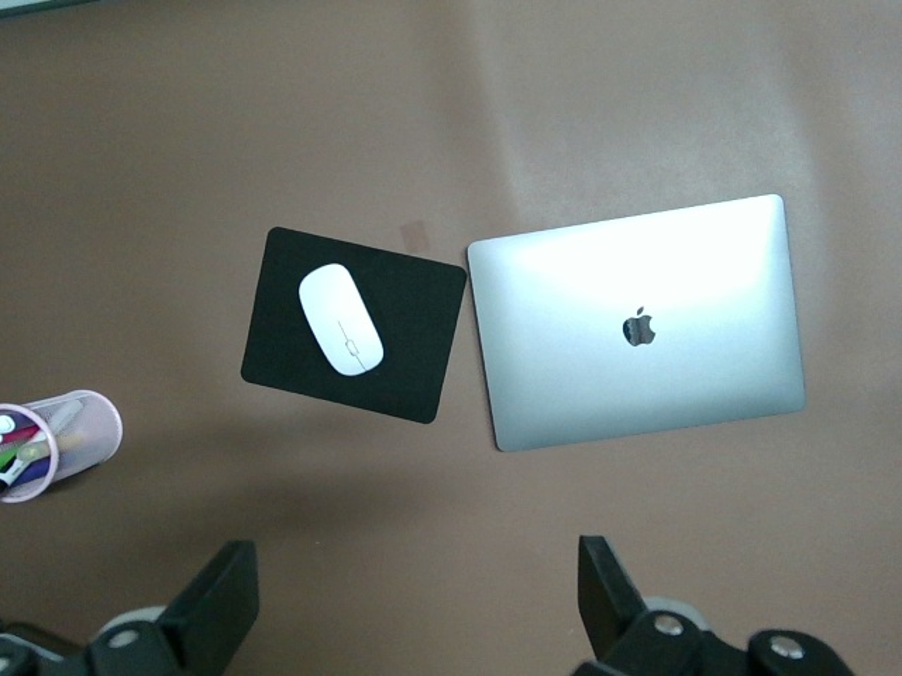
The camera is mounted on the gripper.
> Give me the width of the laptop, please. Round it.
21 centimetres.
> What's the span of the laptop along its longest direction? Round it.
30 centimetres.
